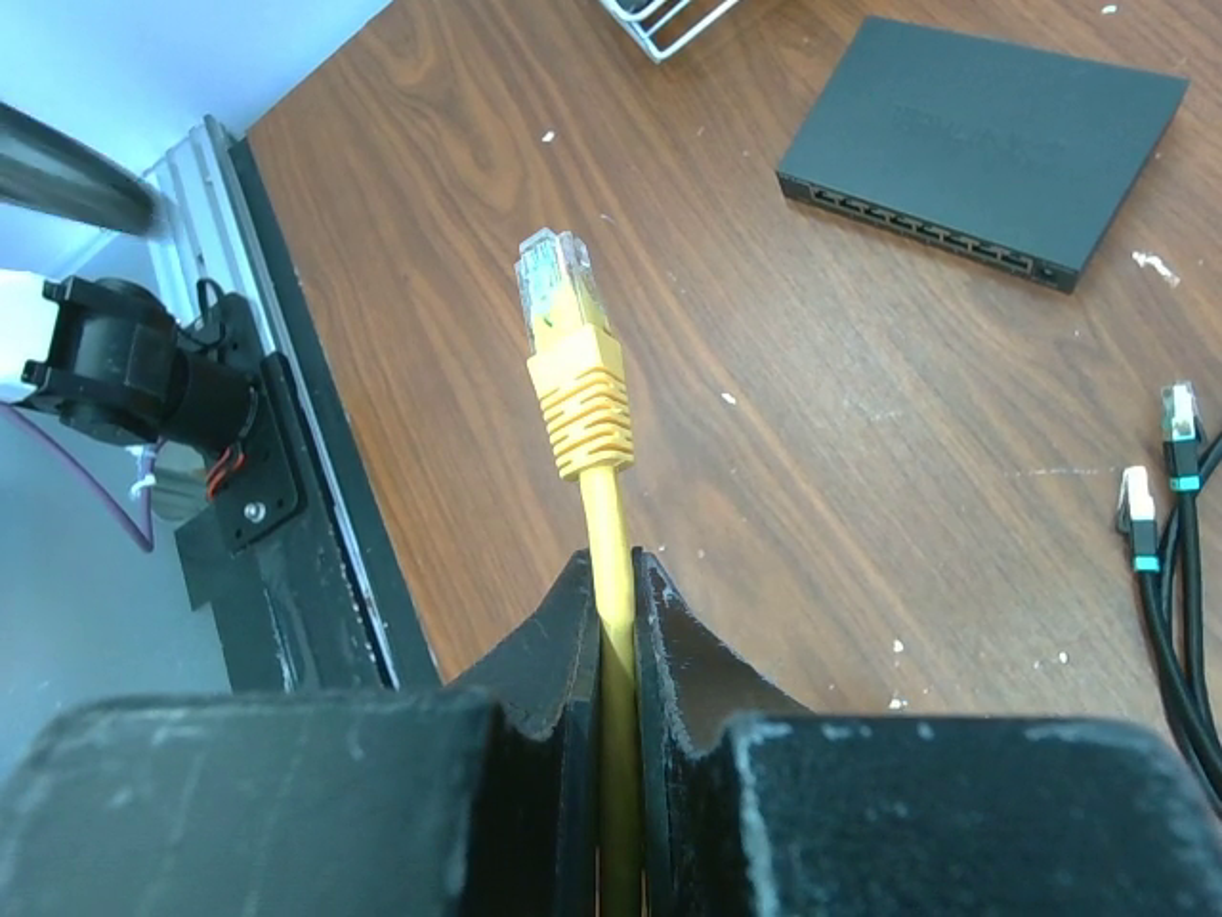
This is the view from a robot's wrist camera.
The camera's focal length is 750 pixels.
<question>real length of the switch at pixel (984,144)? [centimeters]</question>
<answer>15.8</answer>
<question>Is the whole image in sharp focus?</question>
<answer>No, the nearest gripper parts are blurry.</answer>
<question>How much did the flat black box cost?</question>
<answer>Can't tell from the photo.</answer>
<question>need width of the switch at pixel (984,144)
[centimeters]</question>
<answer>10.5</answer>
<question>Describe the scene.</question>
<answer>A dark gripper holds a yellow network cable with a clear connector above a wood-grain table. A flat black box with a row of ports and some black cables lie on the table to the right. At the left, a black device is mounted near a metal rail along the table's edge.</answer>
